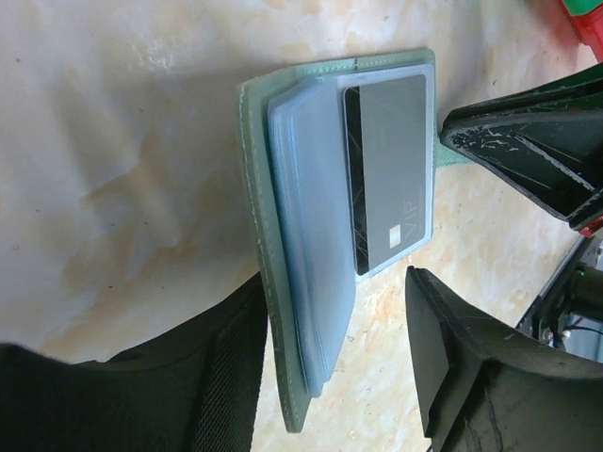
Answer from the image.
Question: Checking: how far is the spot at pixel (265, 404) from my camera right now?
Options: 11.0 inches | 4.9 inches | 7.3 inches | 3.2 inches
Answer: 7.3 inches

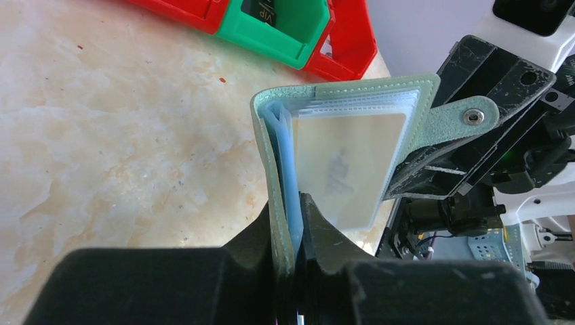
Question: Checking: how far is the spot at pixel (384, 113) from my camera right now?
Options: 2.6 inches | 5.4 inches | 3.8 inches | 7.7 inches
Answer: 5.4 inches

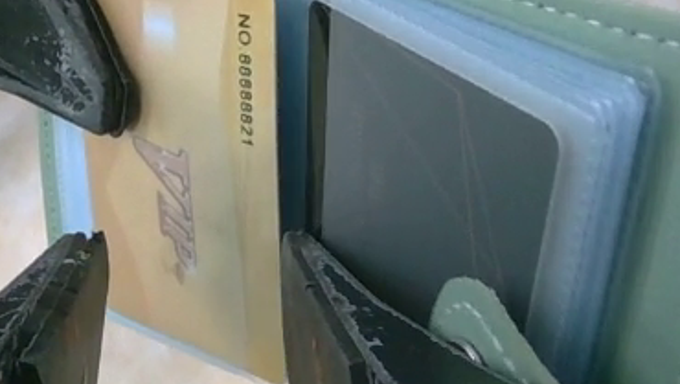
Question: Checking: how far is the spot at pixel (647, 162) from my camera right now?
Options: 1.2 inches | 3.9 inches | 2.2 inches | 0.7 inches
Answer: 3.9 inches

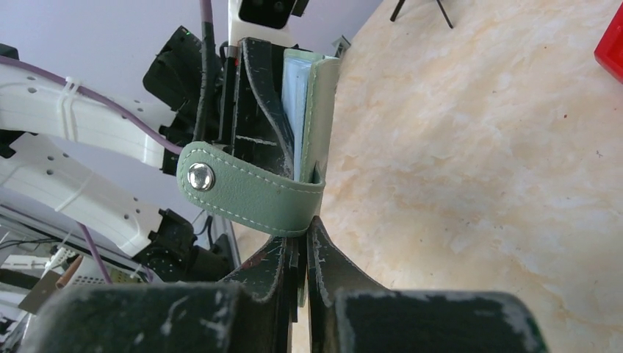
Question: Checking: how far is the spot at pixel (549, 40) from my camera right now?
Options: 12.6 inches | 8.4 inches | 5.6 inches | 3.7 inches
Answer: 12.6 inches

